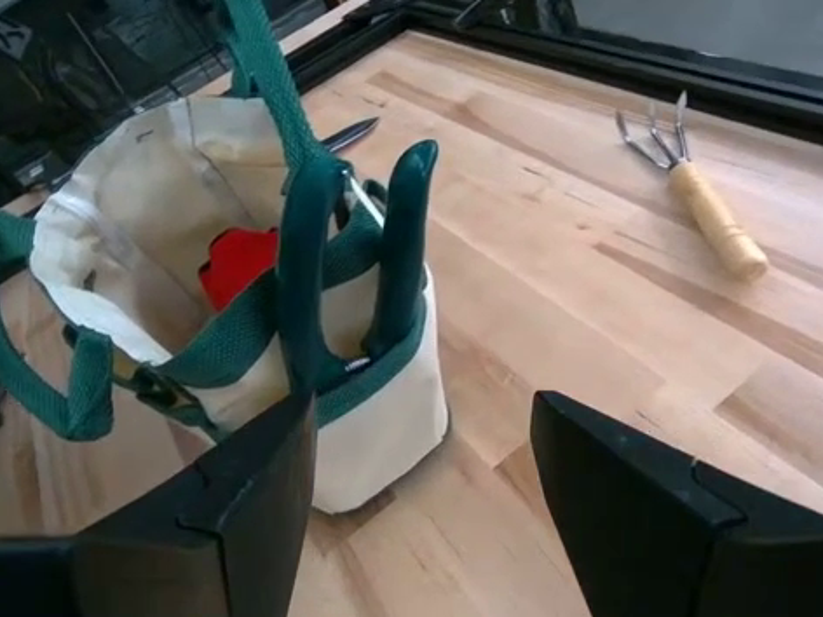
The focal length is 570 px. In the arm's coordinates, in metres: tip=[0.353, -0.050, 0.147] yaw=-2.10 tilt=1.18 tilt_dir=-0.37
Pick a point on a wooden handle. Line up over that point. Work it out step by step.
Wooden handle: at (743, 258)
Where the gripper would land: below the picture
Error right in the picture ≈ 0.123 m
Error up in the picture ≈ 0.147 m
Picture right, in the arm's axes = (cos(yaw), sin(yaw)) = (cos(-2.10), sin(-2.10)) = (-0.505, -0.863)
Picture up, in the arm's axes = (-sin(yaw), cos(yaw)) = (0.863, -0.505)
Move = error right · picture right + error up · picture up = 0.123 · (-0.505, -0.863) + 0.147 · (0.863, -0.505) = (0.065, -0.180) m
Target = tip + move = (0.353, -0.050) + (0.065, -0.180) = (0.418, -0.230) m
Length of the move = √(0.065² + (-0.180)²) = 0.191 m
Lined up already (within 0.02 m)? 0.191 ≥ 0.02, so no
